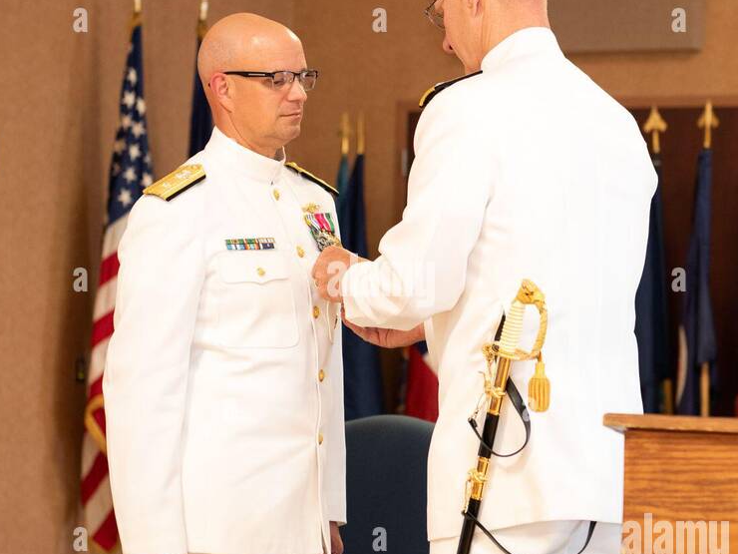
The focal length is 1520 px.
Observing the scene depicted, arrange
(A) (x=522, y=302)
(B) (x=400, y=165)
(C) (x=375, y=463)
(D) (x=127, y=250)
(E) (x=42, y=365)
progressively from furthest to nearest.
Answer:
(B) (x=400, y=165) → (E) (x=42, y=365) → (C) (x=375, y=463) → (D) (x=127, y=250) → (A) (x=522, y=302)

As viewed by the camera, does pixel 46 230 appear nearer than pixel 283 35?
No

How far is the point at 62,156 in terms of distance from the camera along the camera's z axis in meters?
6.01

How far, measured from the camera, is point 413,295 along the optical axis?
2174 millimetres

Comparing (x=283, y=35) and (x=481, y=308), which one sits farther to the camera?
(x=283, y=35)

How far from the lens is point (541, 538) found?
2159 millimetres

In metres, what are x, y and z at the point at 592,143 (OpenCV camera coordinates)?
(0.33, -0.20, 2.27)

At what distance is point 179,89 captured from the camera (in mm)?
6836

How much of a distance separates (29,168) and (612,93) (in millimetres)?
2672

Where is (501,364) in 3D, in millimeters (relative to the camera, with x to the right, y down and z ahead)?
(188, 125, 2152)

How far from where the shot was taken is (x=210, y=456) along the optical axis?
2521mm

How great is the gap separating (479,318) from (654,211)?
4518 mm

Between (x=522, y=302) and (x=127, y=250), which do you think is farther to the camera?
(x=127, y=250)

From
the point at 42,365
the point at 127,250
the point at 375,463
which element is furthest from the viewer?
the point at 42,365

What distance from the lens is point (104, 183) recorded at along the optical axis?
628cm

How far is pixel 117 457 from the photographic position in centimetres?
250

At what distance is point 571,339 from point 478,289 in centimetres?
16

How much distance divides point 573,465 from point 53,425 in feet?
13.3

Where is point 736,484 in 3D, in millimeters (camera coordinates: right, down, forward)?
(425, 240, 1741)

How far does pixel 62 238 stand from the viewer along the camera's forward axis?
6.00m

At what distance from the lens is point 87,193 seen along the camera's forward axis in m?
6.15

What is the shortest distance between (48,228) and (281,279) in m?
3.49

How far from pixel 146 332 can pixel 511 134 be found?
0.69 metres
